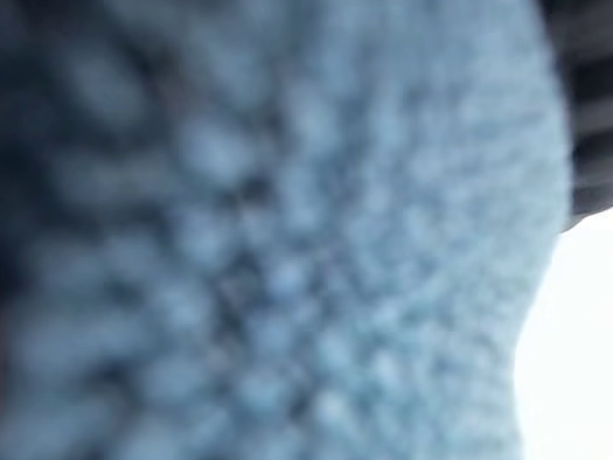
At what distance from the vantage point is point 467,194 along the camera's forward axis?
0.060m

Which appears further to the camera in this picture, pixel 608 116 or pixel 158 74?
pixel 608 116

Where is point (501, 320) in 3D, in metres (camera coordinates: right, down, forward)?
(0.039, 0.018, 0.066)

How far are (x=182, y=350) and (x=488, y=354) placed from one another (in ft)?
0.188

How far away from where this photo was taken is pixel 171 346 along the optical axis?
0.033 meters

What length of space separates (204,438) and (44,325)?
0.021 m

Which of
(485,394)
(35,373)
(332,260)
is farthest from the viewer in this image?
(485,394)

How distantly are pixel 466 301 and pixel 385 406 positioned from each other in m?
0.031

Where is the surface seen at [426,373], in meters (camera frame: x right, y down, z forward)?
(0.021, 0.025, 0.058)

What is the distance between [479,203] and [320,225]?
0.111 ft

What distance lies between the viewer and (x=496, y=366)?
6.4cm

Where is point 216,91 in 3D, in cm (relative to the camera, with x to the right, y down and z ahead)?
(-0.8, -1.3, 3.4)

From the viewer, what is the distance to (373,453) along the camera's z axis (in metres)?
0.047

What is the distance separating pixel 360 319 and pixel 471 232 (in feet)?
0.095

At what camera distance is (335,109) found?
0.126ft

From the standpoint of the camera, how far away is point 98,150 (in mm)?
32

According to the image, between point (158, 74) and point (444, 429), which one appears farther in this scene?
point (444, 429)

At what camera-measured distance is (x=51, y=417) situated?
2.8 cm

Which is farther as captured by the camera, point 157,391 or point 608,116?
point 608,116

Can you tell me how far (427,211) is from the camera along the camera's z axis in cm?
5.6

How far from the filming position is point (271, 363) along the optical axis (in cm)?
4.5

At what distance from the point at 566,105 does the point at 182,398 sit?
0.244 feet

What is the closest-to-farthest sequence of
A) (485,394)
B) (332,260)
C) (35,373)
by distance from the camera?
(35,373), (332,260), (485,394)
